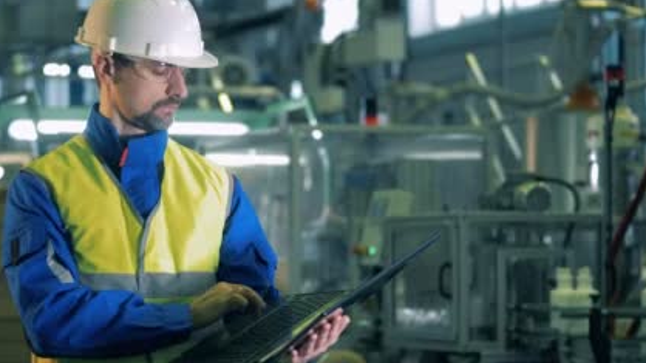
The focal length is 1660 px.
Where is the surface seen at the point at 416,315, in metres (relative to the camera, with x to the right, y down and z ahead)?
(0.39, 0.55, 6.84)

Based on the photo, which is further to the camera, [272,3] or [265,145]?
[272,3]

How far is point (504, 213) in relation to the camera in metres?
6.53

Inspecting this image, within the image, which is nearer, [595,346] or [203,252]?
[203,252]

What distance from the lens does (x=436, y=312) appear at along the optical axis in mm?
6656

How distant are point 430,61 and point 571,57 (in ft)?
28.7

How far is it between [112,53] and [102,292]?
48 cm

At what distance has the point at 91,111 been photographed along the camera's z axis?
3117 millimetres

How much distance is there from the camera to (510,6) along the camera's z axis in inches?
605

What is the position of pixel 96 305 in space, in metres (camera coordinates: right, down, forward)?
(-0.39, 0.21, 2.87)

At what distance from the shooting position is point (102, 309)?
2.87 metres

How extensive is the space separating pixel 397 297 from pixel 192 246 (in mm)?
4046

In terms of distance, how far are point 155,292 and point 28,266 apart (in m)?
0.24

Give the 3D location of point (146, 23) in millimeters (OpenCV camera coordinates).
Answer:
(-331, -295, 3095)

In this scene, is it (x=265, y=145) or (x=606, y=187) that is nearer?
(x=606, y=187)

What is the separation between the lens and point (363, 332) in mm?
7375

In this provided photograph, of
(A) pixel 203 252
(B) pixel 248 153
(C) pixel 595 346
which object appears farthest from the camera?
(B) pixel 248 153

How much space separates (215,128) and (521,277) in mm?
2026

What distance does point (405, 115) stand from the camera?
36.8 feet

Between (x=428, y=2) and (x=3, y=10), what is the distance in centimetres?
659

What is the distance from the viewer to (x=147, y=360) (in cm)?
298

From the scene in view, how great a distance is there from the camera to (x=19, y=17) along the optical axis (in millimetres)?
11145

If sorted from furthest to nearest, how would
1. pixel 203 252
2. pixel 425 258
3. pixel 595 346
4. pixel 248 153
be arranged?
pixel 248 153 > pixel 425 258 > pixel 595 346 > pixel 203 252
